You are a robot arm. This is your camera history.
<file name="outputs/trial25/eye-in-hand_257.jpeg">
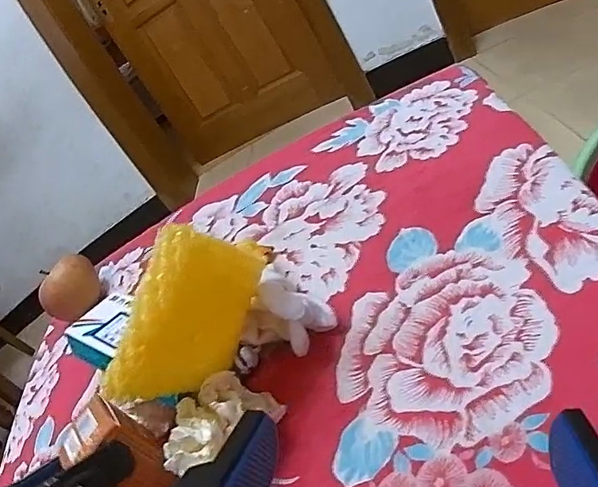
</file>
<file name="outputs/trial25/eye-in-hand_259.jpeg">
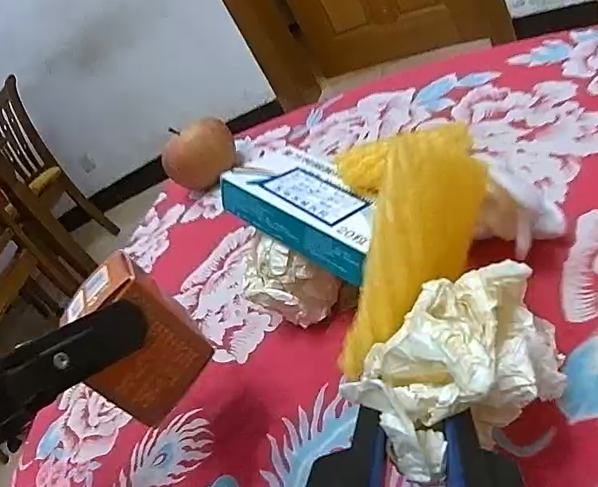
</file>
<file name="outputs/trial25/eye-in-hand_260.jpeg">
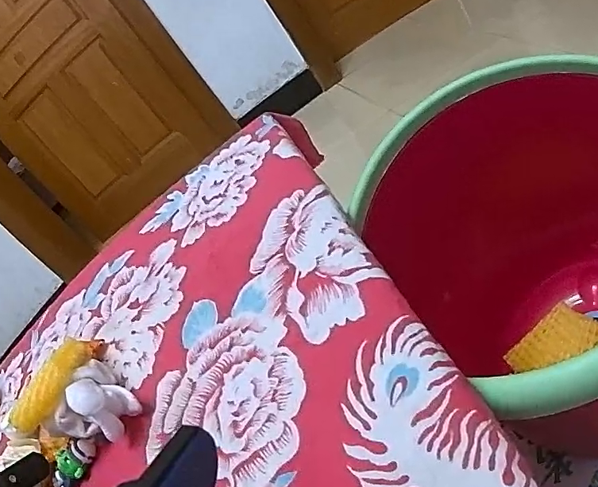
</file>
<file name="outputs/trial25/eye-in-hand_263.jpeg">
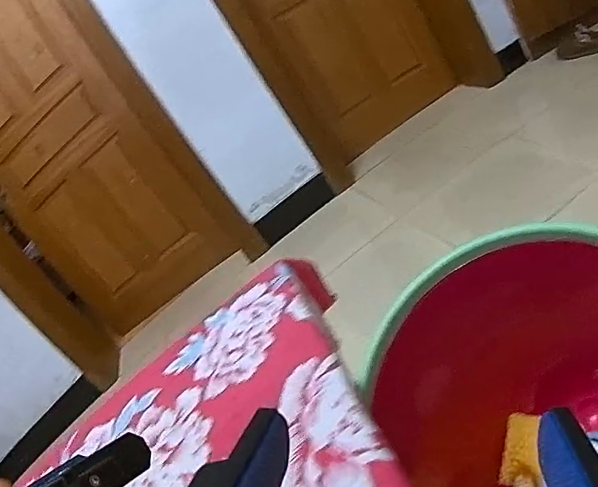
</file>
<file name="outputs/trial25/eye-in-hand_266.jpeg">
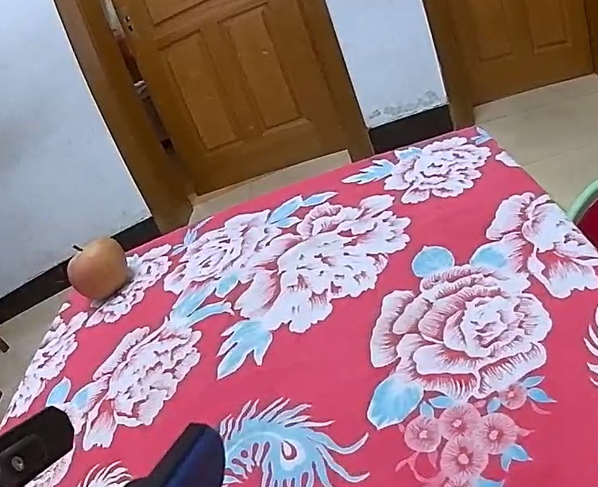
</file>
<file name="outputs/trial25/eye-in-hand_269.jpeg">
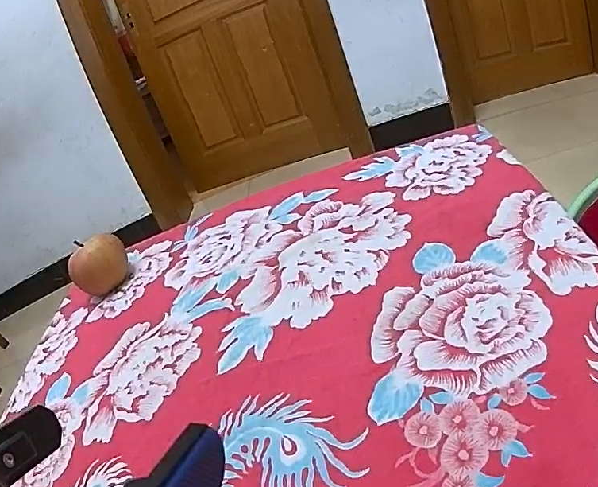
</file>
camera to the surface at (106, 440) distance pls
322 millimetres
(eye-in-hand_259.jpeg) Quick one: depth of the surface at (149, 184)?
2401 millimetres
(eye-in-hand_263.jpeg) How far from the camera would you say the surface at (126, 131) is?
1924 millimetres
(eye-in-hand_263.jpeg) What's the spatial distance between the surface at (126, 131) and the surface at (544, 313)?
1899 millimetres
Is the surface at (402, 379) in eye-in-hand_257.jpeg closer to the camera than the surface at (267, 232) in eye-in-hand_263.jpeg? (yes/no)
Yes
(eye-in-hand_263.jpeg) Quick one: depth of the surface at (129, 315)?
2238 millimetres
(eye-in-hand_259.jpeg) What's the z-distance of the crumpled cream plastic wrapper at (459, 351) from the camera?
103 millimetres
